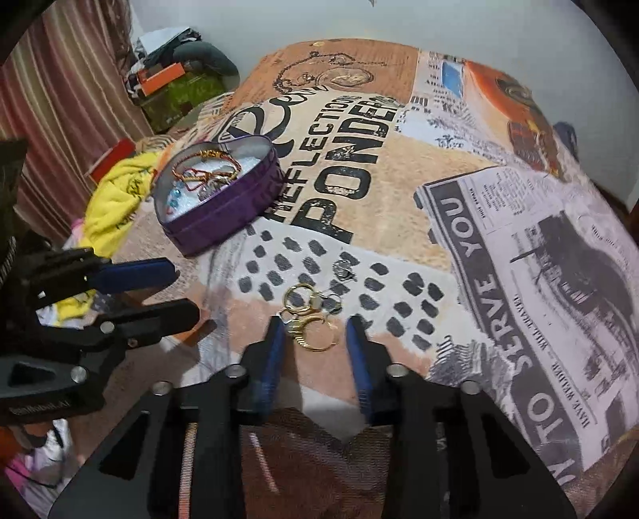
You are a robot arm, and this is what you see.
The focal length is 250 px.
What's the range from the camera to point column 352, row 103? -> Around 0.215m
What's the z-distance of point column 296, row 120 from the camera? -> Around 0.211m
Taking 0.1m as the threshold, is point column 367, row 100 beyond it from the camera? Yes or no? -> Yes
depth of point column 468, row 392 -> Around 0.061m
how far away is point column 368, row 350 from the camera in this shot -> Around 0.091m
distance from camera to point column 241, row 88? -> Around 0.456m
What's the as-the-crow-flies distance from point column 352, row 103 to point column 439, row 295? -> Around 0.208m
